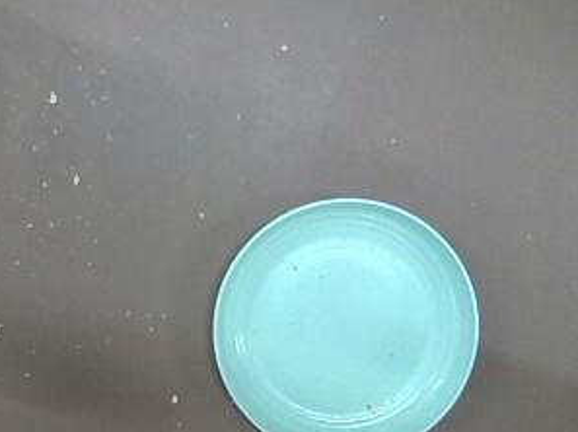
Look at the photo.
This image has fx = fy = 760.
Q: If I'm looking through this camera, how far away is pixel (59, 39), in cm? Answer in JSON.
A: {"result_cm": 56.7}
Q: Does pixel (466, 355) fall at a range of less than 40 cm from the camera? Answer in JSON.
A: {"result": false}
Q: camera to pixel (181, 429) distance pls
[cm] Answer in JSON.
A: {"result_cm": 58.7}
Q: From pixel (384, 2), how far is pixel (181, 429), in cm? Answer in JSON.
A: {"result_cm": 36.6}
Q: I'm wondering how far pixel (466, 355) is from pixel (113, 405). [cm] Answer in JSON.
A: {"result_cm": 27.5}
Q: Find the depth of pixel (384, 2). [cm] Answer in JSON.
A: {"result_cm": 59.5}
Q: I'm checking: pixel (436, 252) further than 96 cm from the camera? Answer in JSON.
A: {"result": false}
